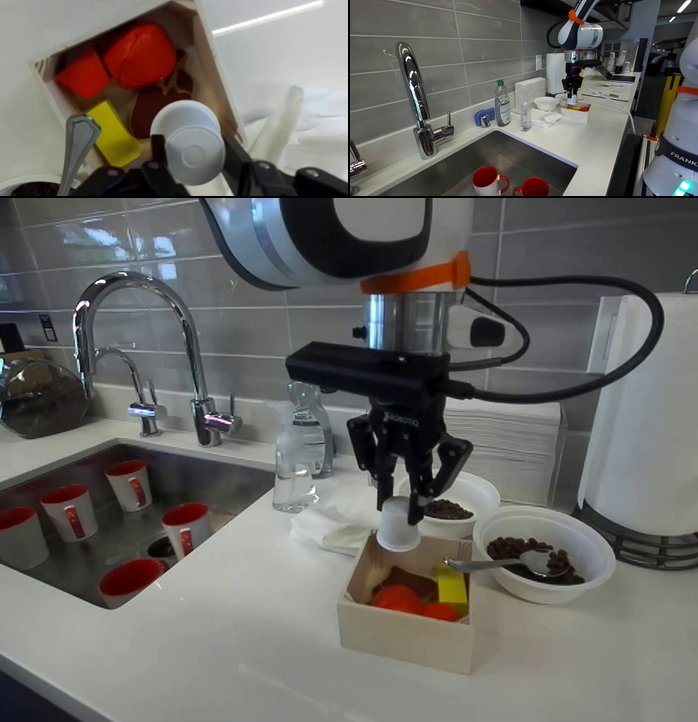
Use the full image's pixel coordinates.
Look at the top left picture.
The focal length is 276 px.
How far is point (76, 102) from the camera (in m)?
0.25
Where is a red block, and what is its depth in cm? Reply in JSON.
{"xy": [85, 75], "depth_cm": 22.2}
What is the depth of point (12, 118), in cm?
27.7
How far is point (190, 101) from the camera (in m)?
0.18
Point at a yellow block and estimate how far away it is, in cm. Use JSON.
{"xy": [112, 134], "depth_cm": 24.8}
